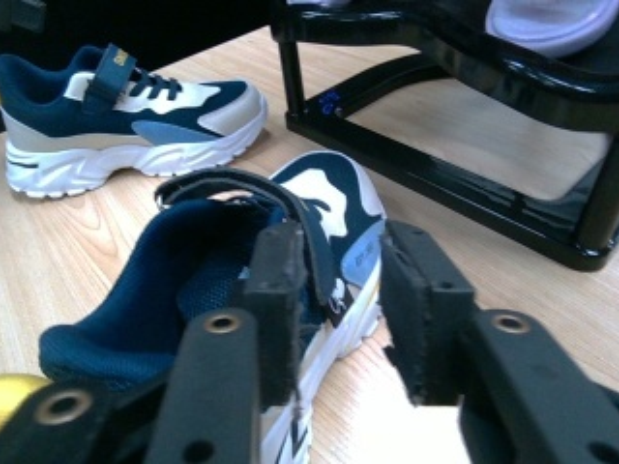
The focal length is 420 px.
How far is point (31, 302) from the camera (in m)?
0.27
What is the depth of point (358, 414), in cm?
18.9
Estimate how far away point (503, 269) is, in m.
0.23
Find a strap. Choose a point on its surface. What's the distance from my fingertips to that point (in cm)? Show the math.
Where the fingertips would meet: pixel (337, 263), depth ≈ 11.2 cm
Strap: pixel (117, 66), depth ≈ 30.4 cm
Forward = object depth − fingertip depth = 30.4 − 11.2 = 19.2 cm
Right of the fingertips ≈ -14.5 cm
Down from the fingertips ≈ -12.9 cm
Distance = √(forward² + right² + down²) = √(19.2² + (-14.5)² + (-12.9)²) = 27.3 cm
